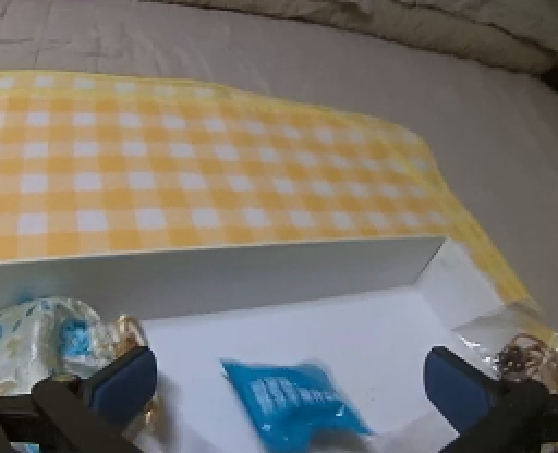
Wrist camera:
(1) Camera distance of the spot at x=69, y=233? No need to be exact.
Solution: Approximately 10 inches
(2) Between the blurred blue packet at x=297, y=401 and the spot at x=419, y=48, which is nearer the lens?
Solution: The blurred blue packet at x=297, y=401
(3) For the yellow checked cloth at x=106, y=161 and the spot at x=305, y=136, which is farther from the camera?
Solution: The spot at x=305, y=136
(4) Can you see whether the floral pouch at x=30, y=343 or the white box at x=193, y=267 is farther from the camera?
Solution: The white box
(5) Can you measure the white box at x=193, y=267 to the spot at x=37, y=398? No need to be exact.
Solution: Approximately 6 inches
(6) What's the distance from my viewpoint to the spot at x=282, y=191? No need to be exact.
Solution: Approximately 14 inches
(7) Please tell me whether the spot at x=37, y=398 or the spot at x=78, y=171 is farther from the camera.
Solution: The spot at x=78, y=171
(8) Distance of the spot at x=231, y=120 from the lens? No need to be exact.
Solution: Approximately 16 inches
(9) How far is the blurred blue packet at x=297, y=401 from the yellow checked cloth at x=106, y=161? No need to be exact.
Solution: Approximately 9 inches
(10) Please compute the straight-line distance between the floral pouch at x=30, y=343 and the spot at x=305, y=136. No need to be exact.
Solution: Approximately 13 inches
